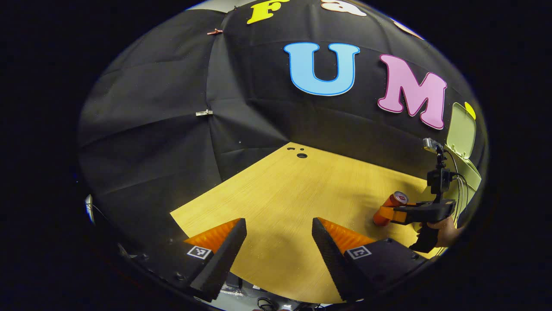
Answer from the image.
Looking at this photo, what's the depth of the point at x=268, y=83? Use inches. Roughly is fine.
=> Approximately 24 inches.
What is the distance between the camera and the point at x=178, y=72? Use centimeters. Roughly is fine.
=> The camera is 42 centimeters from the point at x=178, y=72.
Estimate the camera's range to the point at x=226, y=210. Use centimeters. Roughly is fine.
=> Looks like 34 centimeters.
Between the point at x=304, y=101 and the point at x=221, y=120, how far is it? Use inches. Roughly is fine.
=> It's about 18 inches.
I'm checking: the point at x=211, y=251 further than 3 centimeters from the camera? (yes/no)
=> Yes
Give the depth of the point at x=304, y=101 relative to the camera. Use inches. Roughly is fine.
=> The point at x=304, y=101 sits about 23 inches away.
